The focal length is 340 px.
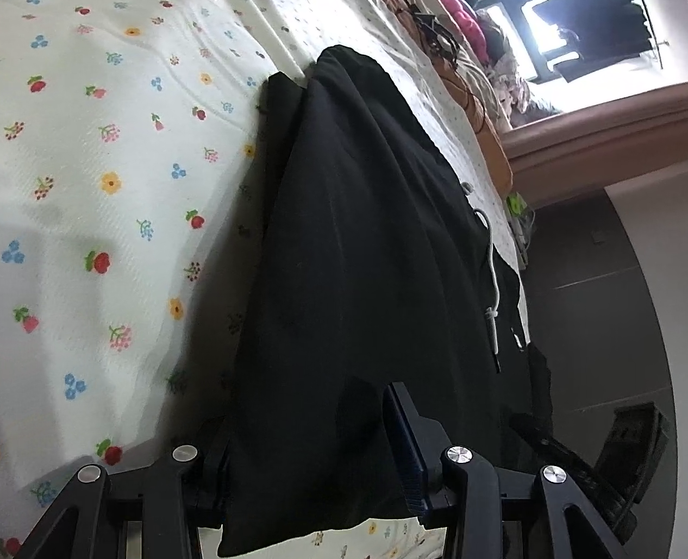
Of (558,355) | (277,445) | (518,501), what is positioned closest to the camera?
(518,501)

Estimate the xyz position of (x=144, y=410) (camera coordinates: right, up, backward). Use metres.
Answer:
(-0.059, -0.038, -0.081)

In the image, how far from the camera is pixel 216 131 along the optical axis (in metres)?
0.136

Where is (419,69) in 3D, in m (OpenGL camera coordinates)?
(0.181, 0.485, -0.651)

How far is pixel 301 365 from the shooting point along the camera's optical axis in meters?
0.105

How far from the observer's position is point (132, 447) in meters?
0.074

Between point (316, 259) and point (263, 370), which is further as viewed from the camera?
point (316, 259)

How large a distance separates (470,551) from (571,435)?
5.835ft

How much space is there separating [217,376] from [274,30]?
0.857 feet

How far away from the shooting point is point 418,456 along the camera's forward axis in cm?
7.8

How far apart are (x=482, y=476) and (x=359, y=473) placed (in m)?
0.057

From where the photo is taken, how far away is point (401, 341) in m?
0.164

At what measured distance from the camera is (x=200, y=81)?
0.433 ft

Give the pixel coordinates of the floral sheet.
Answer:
(45,143)

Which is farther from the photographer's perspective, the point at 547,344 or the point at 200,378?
the point at 547,344

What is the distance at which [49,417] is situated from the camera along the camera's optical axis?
0.185 ft

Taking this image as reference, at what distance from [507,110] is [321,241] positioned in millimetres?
2089

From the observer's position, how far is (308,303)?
0.381ft
